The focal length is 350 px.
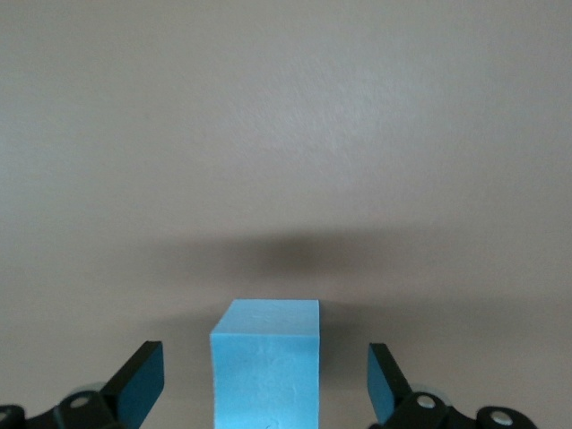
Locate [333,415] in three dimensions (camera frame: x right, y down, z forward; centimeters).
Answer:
(3.3, 14.2, 24.2)

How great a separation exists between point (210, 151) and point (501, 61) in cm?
18.7

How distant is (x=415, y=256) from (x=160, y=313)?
0.587ft

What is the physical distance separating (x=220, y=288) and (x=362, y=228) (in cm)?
10.5

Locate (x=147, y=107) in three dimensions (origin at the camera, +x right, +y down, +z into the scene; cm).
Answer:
(-9.0, -7.0, 22.7)

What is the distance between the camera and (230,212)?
232mm

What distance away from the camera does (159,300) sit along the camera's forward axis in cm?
24.3

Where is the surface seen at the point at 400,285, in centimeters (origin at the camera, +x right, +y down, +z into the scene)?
(7.6, 4.7, 22.9)

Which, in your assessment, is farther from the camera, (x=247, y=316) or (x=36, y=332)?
(x=36, y=332)

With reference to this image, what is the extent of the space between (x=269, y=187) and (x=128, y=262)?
4.41 inches

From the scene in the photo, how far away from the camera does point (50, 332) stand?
0.823 ft

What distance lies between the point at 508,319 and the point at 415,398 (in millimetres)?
162

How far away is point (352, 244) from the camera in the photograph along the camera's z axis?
229mm

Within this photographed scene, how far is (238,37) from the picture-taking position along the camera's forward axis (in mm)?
216

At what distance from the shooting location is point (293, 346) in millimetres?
172

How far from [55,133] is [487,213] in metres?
0.288

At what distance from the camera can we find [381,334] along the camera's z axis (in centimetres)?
23.4

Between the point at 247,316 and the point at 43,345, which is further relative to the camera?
the point at 43,345

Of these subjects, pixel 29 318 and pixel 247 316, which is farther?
pixel 29 318

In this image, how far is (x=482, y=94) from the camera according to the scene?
0.211 metres

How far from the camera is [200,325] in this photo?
242 millimetres
